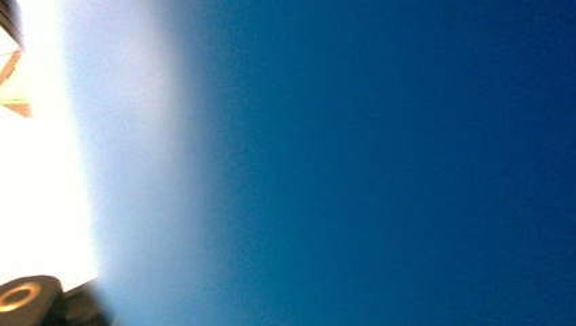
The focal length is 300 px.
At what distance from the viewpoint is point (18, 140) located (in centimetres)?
33.4

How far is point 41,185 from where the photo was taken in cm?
31.7

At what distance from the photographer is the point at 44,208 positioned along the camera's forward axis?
1.006 ft

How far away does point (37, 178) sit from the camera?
320mm

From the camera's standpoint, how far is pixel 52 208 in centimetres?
30.9

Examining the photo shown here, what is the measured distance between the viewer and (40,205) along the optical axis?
1.004ft

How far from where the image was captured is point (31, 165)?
32.5cm

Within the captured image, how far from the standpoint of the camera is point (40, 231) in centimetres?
29.4

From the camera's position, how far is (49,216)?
0.304 metres
